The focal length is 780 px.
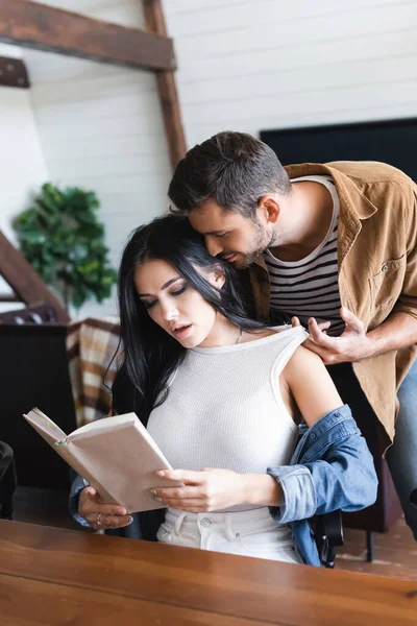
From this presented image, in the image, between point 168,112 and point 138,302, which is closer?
point 138,302

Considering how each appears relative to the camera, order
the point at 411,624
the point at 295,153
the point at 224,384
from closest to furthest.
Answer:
the point at 411,624, the point at 224,384, the point at 295,153

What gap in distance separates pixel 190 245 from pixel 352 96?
3.89 m

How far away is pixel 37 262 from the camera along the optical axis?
19.8 feet

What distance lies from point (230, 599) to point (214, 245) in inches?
29.1

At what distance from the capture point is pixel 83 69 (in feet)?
19.6

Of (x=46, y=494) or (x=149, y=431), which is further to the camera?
(x=46, y=494)

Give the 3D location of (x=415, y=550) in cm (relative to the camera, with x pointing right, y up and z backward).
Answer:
(70, -81, -264)

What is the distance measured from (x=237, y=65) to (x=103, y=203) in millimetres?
1607

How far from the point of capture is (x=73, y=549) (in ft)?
4.28

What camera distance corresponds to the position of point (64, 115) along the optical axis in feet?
20.4

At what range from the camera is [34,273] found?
5262 millimetres

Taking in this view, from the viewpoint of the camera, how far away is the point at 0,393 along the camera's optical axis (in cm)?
314

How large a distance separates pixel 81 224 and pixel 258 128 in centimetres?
165

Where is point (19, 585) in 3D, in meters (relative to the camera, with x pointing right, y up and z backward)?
(-0.30, -0.43, -1.22)

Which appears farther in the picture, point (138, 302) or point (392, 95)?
point (392, 95)

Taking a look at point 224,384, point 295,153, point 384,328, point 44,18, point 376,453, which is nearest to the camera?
point 224,384

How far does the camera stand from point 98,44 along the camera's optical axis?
15.9 ft

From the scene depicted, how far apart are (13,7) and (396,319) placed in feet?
10.2

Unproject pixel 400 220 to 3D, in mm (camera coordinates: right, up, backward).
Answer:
(434, 208, -1753)

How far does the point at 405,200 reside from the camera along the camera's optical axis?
175cm

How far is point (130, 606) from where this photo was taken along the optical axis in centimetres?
112

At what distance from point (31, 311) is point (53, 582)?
2.80 meters
